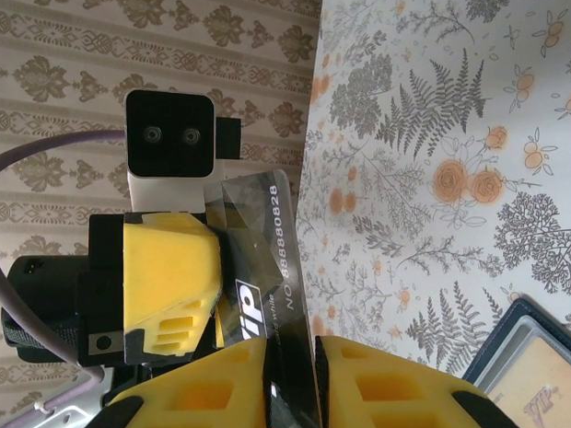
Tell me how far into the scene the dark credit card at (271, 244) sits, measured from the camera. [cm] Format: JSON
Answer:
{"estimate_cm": 8.5}
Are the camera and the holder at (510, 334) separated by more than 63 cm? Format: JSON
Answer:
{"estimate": false}
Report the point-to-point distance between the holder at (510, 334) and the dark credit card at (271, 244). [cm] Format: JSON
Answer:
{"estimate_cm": 25.3}
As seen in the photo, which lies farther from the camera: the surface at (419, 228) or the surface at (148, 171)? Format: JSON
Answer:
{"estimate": "surface at (419, 228)"}
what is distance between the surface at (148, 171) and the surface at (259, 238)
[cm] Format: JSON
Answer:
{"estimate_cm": 10.9}
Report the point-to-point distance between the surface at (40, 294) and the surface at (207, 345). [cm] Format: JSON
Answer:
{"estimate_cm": 11.8}
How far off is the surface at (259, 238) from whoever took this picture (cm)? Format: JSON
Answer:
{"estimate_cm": 8.9}
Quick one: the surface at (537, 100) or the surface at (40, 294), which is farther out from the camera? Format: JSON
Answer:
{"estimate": "surface at (537, 100)"}
